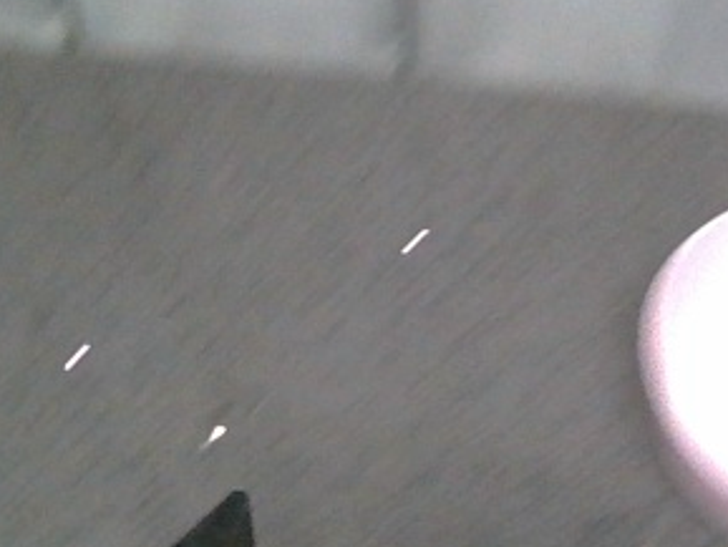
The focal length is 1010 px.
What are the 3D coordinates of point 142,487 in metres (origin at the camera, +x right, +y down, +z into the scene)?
(-0.086, 0.084, 0.401)

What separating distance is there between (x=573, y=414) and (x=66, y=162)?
25.5 centimetres

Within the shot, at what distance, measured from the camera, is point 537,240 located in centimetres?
42.9

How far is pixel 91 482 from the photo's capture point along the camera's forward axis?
0.405m

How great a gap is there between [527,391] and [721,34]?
0.164 m

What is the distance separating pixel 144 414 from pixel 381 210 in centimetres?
13.2

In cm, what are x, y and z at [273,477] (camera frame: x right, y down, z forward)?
(-3.5, 8.0, 39.5)

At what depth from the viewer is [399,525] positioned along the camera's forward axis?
1.220ft

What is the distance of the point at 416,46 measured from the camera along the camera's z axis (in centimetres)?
42.3

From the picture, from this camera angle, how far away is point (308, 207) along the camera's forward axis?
44.8cm

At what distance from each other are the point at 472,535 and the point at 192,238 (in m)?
0.180

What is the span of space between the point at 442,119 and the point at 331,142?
0.172 ft

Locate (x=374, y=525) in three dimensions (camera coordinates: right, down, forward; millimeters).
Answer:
(4, 94, 374)

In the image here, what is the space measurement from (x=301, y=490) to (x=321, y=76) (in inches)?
7.97

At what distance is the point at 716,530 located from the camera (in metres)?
0.350

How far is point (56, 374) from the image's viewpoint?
43.8 cm

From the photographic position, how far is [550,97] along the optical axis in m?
0.477

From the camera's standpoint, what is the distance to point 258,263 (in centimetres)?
44.1
